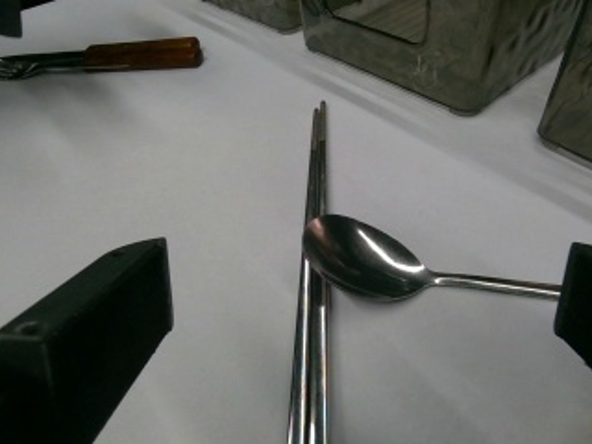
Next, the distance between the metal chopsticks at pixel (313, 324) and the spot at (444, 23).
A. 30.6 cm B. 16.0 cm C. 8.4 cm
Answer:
B
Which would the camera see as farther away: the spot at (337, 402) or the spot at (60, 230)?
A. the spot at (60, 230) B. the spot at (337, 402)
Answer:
A
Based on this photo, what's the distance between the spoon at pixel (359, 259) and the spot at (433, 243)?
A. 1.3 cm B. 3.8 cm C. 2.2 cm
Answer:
B
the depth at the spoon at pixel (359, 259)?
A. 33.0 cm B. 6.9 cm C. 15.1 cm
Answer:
C
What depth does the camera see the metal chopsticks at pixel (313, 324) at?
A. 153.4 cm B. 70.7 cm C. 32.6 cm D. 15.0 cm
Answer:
D
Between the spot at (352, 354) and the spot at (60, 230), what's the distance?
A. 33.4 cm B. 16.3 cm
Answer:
B
